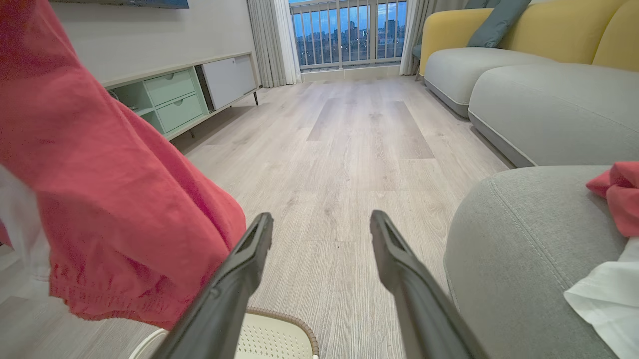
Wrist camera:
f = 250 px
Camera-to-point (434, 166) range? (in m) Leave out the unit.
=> 1.21
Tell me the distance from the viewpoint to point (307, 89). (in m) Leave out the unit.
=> 3.29
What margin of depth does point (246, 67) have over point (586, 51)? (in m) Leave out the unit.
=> 1.07
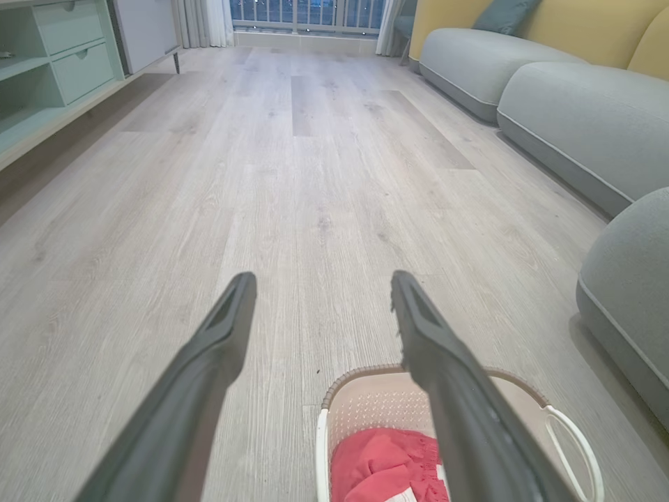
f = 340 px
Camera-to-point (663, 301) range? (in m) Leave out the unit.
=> 0.52
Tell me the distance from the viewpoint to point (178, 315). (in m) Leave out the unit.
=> 0.71
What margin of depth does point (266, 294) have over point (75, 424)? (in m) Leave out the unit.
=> 0.24
